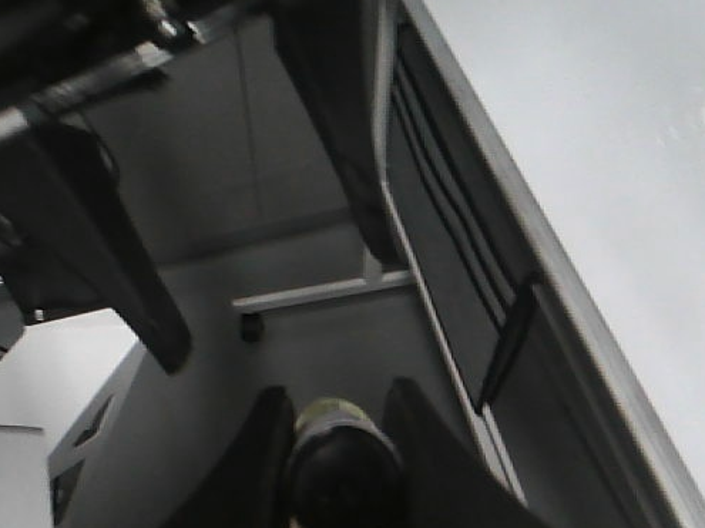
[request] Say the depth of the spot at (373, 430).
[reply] 94 mm
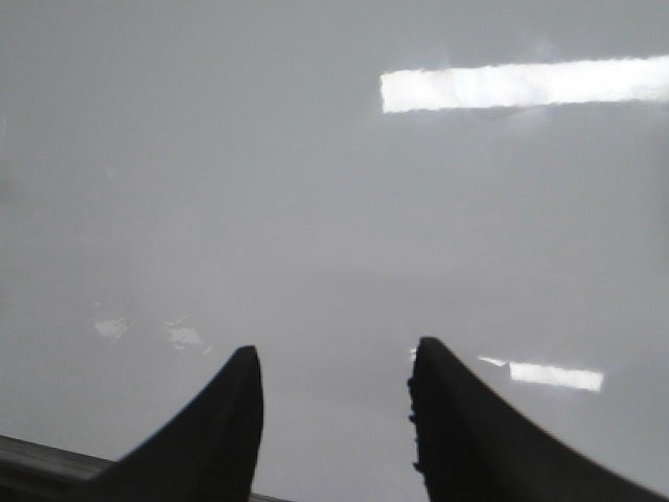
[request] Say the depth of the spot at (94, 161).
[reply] 481 mm
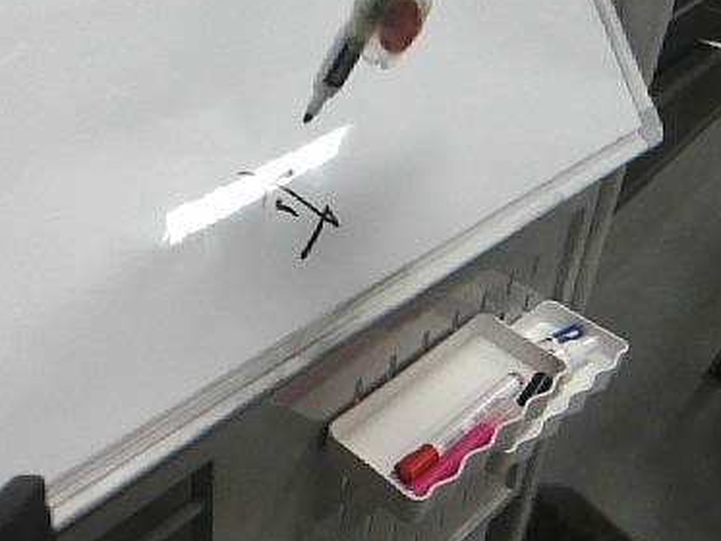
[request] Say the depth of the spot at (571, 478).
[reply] 1743 mm
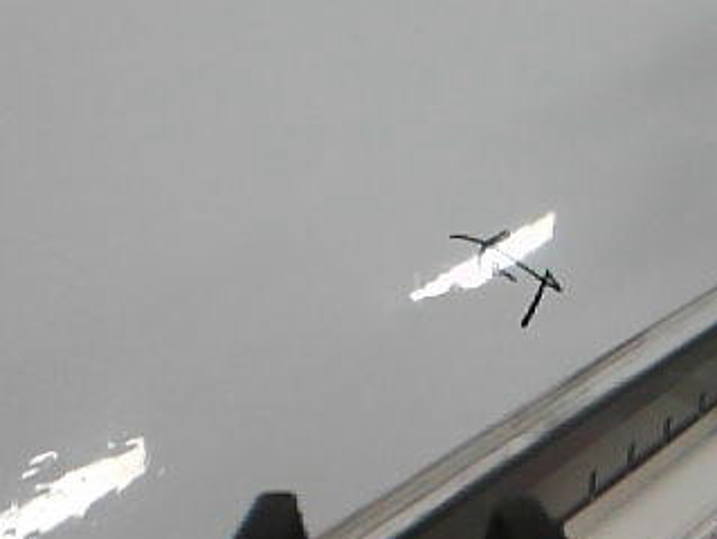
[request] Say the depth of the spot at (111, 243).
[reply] 453 mm
